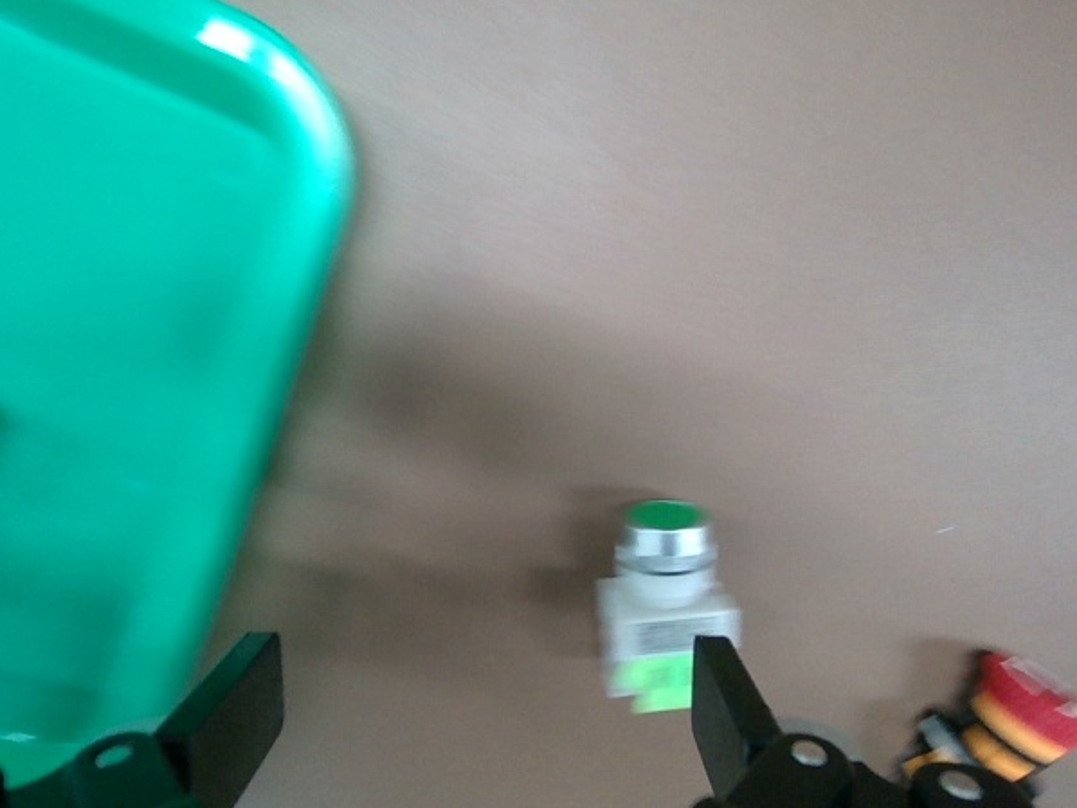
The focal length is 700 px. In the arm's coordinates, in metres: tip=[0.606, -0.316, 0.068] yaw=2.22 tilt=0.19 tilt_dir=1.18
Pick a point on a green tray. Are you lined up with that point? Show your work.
Green tray: at (153, 153)
Going straight down, the gripper lands at: (481, 517)
Offset right in the picture ≈ -0.091 m
Offset up in the picture ≈ 0.119 m
Picture right, in the arm's axes = (cos(yaw), sin(yaw)) = (cos(2.22), sin(2.22)) = (-0.605, 0.797)
Picture up, in the arm's axes = (-sin(yaw), cos(yaw)) = (-0.797, -0.605)
Move = offset right · picture right + offset up · picture up = -0.091 · (-0.605, 0.797) + 0.119 · (-0.797, -0.605) = (-0.040, -0.145) m
Goal = tip + move = (0.606, -0.316) + (-0.040, -0.145) = (0.566, -0.461) m
Length of the move = √((-0.040)² + (-0.145)²) = 0.150 m
Lined up (within 0.02 m)? 0.150 ≥ 0.02, so no
